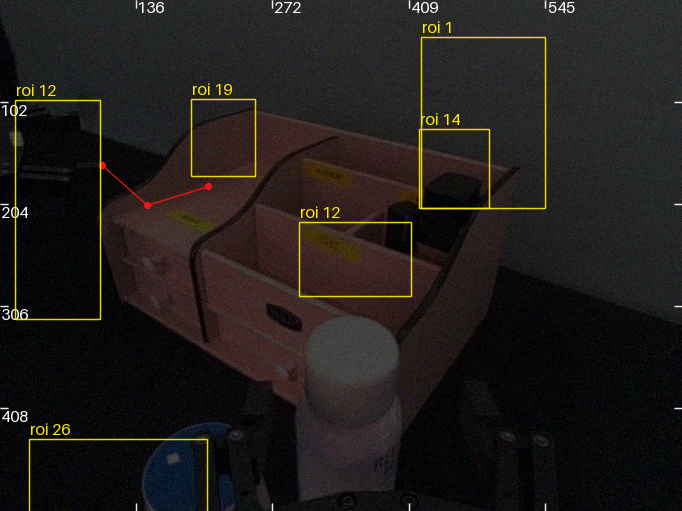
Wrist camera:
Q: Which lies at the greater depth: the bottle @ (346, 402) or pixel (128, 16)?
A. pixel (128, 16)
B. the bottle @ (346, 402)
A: A
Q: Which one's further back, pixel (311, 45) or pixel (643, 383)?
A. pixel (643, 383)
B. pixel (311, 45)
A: B
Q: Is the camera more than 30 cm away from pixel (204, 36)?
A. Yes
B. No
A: A
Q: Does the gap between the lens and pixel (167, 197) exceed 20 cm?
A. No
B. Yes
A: B
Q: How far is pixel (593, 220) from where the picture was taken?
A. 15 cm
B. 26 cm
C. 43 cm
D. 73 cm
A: C
